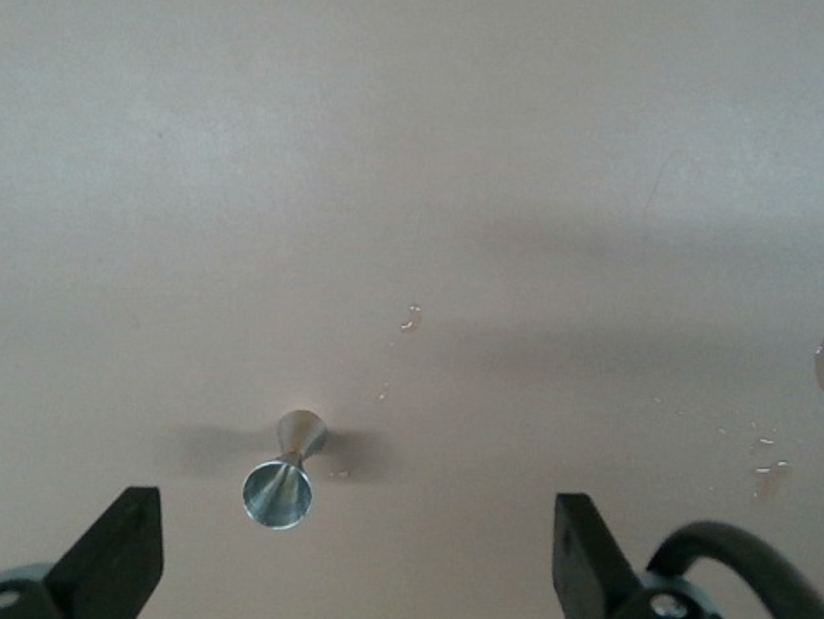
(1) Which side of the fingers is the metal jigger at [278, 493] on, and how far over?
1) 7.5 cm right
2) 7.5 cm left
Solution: 2
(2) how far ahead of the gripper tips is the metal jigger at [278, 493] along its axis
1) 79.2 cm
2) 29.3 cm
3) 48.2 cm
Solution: 2
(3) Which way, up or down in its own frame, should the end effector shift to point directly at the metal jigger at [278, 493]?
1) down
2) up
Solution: 1
